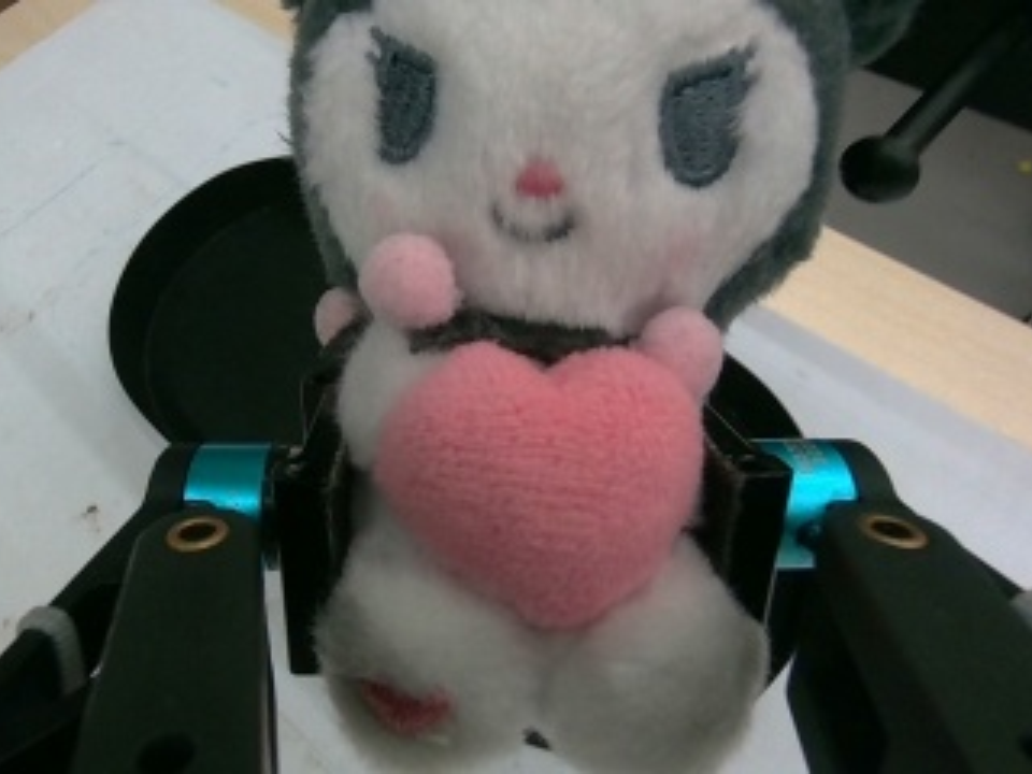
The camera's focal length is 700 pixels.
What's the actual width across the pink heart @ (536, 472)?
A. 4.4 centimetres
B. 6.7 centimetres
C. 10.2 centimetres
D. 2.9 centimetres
D. 2.9 centimetres

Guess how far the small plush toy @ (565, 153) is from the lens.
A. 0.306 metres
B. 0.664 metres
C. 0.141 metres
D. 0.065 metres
D. 0.065 metres

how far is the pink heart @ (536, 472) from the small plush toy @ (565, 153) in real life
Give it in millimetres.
30 millimetres

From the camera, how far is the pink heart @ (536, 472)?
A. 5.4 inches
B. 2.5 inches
B. 2.5 inches

